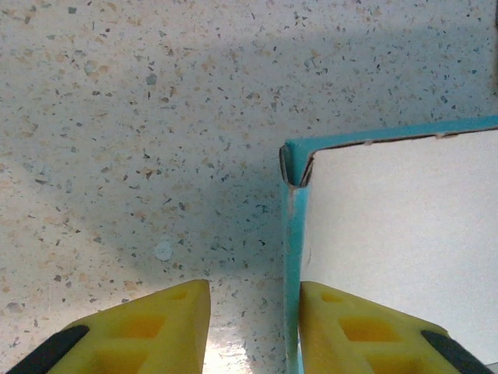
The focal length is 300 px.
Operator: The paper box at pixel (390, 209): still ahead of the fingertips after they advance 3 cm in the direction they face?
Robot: yep
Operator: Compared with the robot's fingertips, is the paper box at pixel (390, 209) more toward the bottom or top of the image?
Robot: top
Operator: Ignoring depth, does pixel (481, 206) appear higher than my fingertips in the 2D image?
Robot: yep
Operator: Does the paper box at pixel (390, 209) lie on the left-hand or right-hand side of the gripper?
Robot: right
